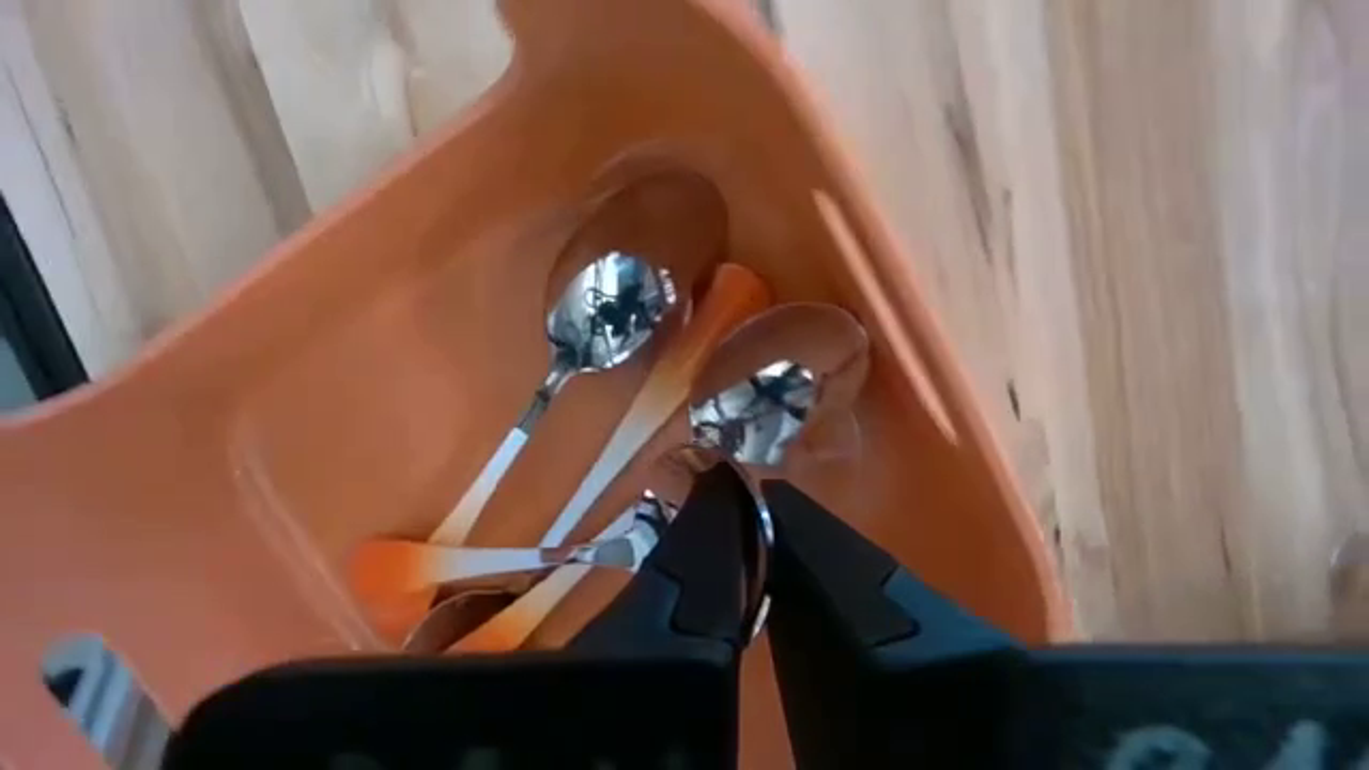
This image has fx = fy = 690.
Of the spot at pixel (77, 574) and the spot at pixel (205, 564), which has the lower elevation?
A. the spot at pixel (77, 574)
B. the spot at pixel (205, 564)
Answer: B.
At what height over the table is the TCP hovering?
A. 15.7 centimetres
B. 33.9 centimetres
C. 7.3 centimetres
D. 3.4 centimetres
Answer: C.
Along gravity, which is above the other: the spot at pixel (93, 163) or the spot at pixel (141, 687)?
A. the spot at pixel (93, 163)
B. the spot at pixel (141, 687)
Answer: B.
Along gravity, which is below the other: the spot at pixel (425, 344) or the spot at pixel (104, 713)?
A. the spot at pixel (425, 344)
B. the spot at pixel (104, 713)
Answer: A.
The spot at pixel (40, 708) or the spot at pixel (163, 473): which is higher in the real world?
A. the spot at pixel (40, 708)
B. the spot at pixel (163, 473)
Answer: A.
